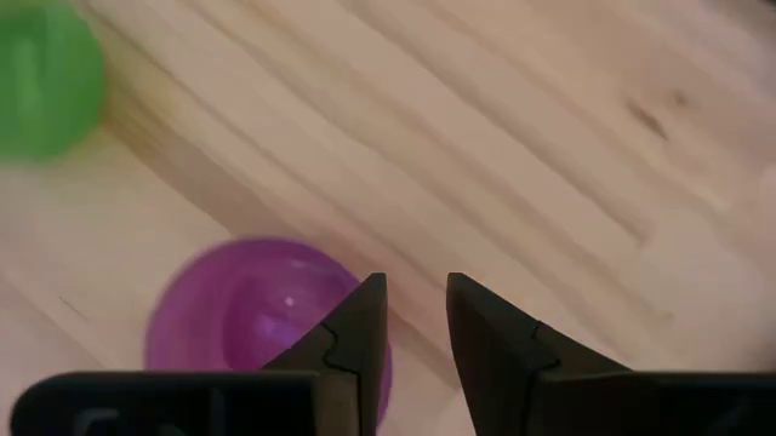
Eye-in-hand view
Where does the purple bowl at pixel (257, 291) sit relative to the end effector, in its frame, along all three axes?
left: 3.4 inches, down: 2.5 inches, forward: 4.1 inches
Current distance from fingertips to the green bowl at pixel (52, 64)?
10.9 inches
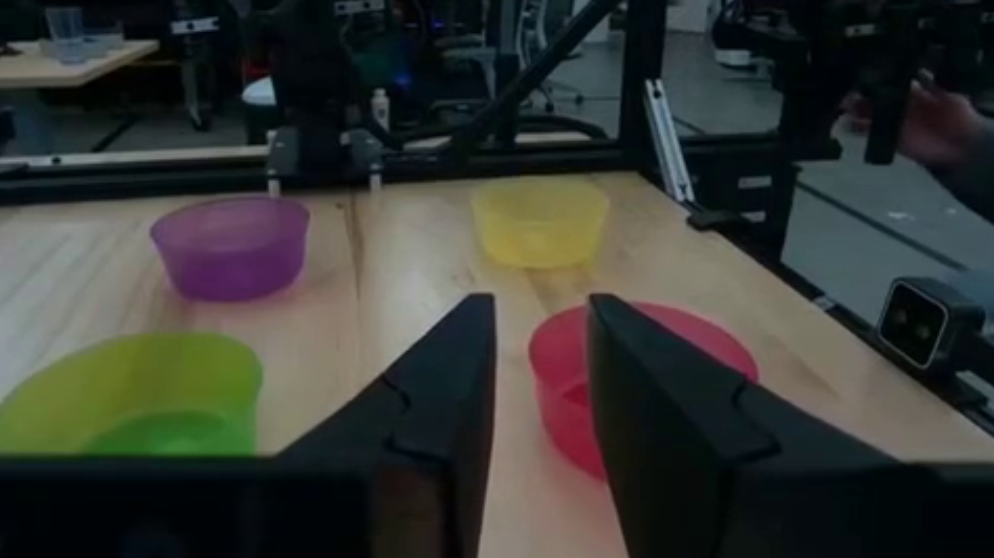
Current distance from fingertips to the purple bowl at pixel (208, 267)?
17.1 inches
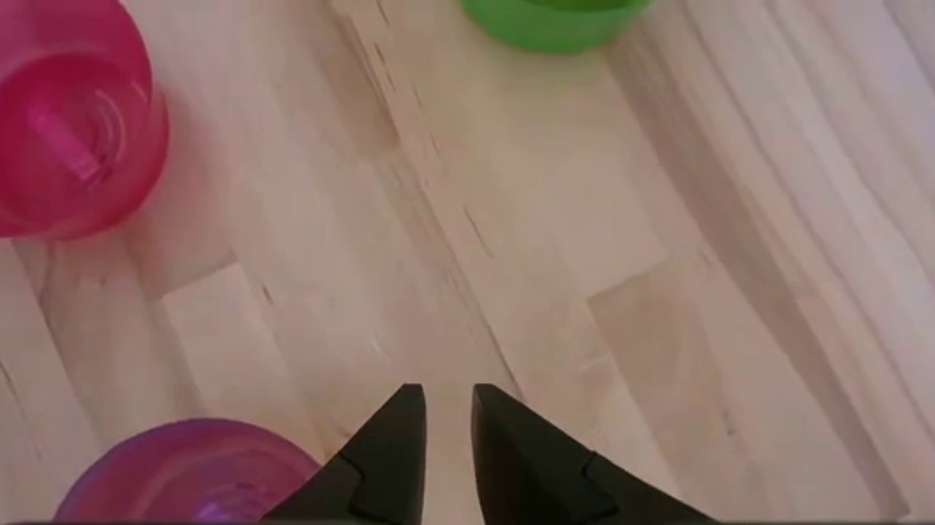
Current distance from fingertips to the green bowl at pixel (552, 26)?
8.5 inches
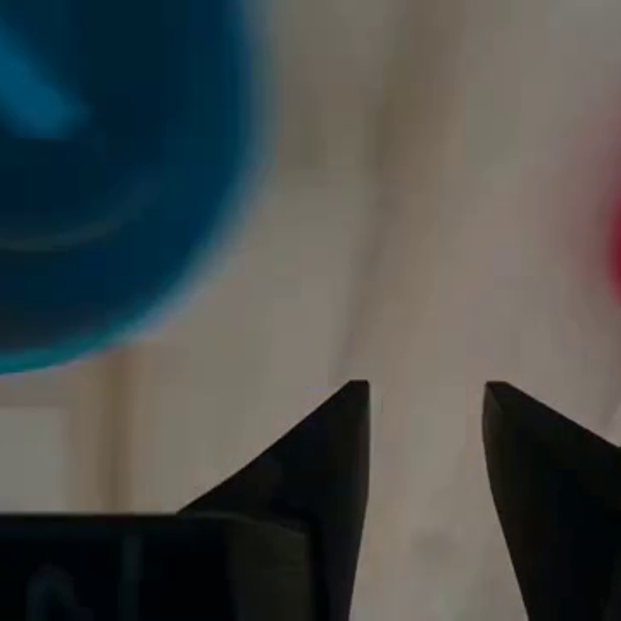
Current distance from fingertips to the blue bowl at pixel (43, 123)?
4.9 inches
